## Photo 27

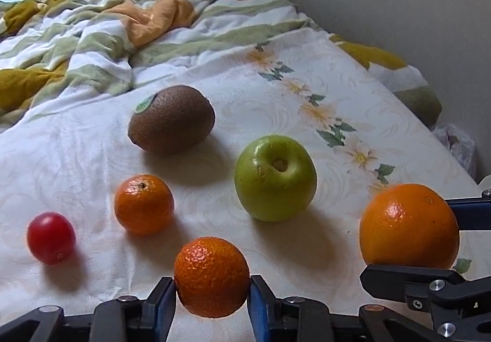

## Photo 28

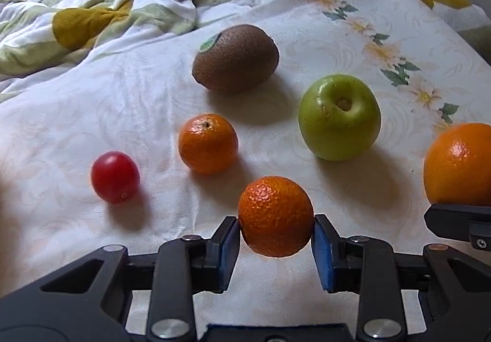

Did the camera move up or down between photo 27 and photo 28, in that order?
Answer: down
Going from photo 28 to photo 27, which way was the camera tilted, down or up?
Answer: up
